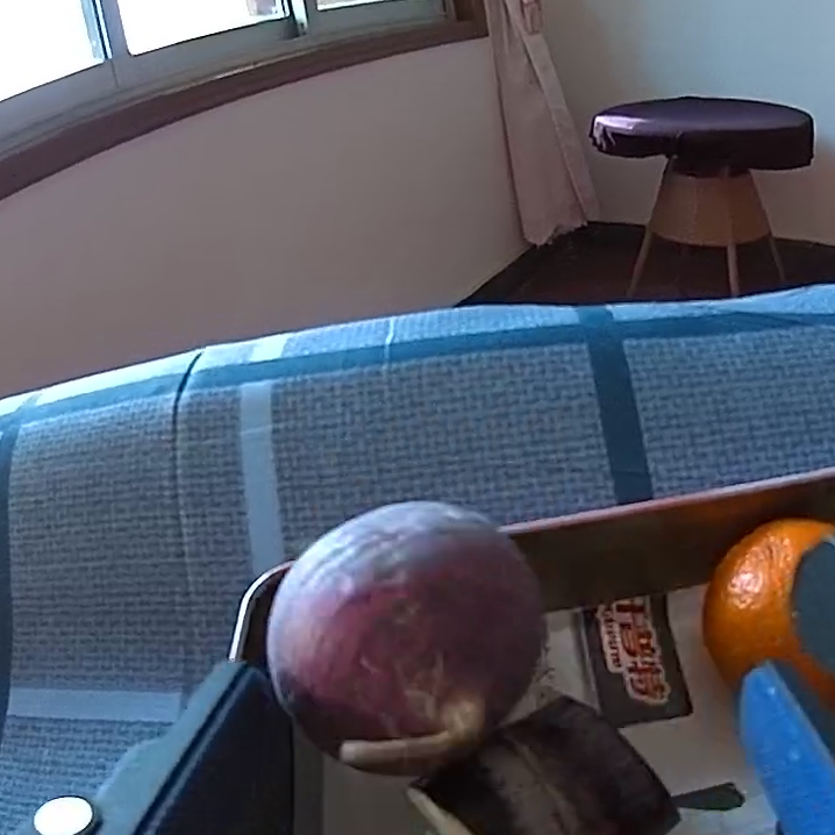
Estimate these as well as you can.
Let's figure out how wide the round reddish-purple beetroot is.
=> 4.8 cm.
